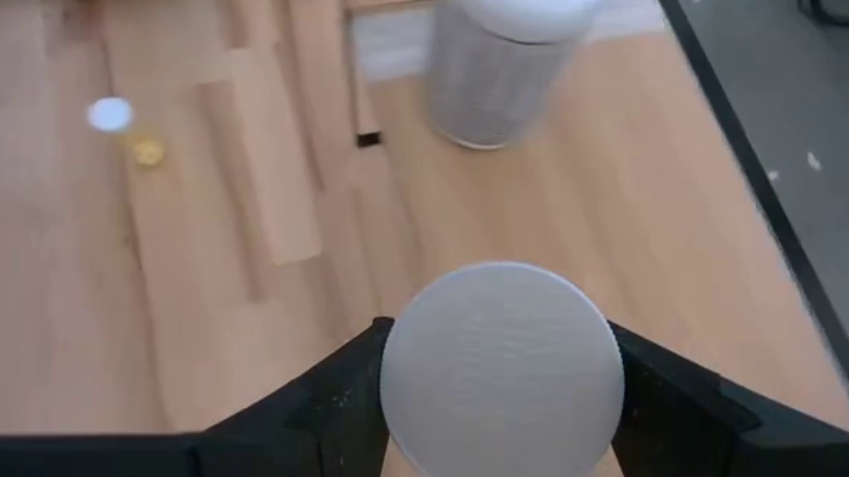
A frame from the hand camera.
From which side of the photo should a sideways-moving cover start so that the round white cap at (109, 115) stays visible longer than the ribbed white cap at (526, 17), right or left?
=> right
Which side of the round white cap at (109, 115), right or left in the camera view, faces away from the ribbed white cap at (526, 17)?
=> left
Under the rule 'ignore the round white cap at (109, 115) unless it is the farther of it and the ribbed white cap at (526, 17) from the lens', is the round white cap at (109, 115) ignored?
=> no
